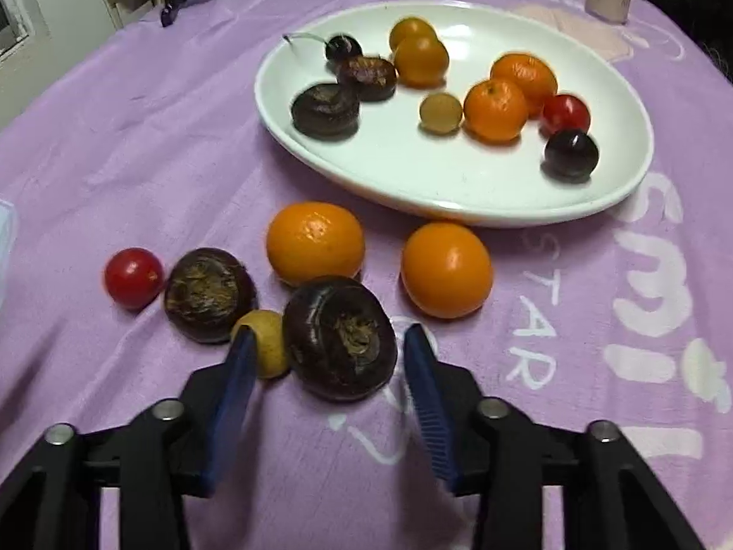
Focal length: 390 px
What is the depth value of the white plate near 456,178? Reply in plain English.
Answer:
Approximately 0.194 m.
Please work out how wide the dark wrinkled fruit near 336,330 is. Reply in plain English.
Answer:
Close to 0.038 m.
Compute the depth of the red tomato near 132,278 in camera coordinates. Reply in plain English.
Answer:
0.156 m from the camera.
